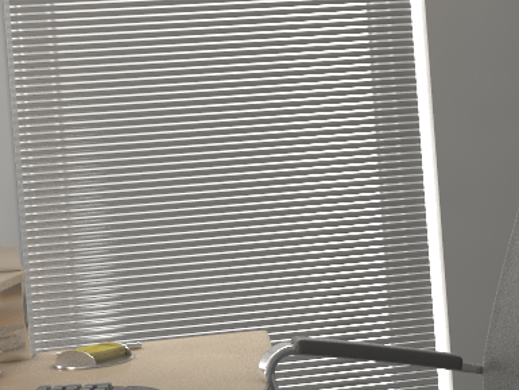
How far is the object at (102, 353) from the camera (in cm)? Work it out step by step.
Edges: (55, 360), (141, 345)
Actual size ≈ 14.8 cm
Size in the image = sqrt((141 - 55)^2 + (360 - 345)^2) = 87 px
Focal length ≈ 1200 px
Depth = focal length * actual size / size in the image = 1200 * 14.8 / 87 = 204.1 cm
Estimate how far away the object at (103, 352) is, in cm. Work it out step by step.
Edges: (56, 359), (140, 348)
Actual size ≈ 14.9 cm
Size in the image = sqrt((140 - 56)^2 + (359 - 348)^2) = 85 px
Depth = focal length * actual size / size in the image = 1200 * 14.9 / 85 = 210.4 cm
